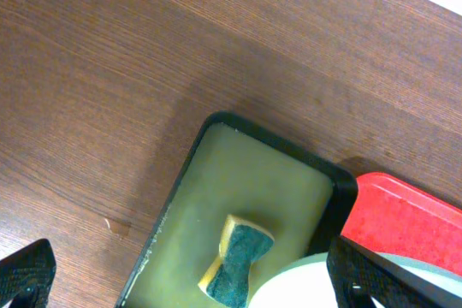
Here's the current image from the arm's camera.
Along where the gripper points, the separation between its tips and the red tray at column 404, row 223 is 20.2 cm.
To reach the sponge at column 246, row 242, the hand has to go right.
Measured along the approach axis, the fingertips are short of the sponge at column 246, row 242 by 16.0 cm.
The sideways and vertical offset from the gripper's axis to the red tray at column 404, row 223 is 26.4 cm right and 15.7 cm down.
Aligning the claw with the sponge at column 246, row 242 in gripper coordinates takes 5.9 cm right and 14.8 cm down.
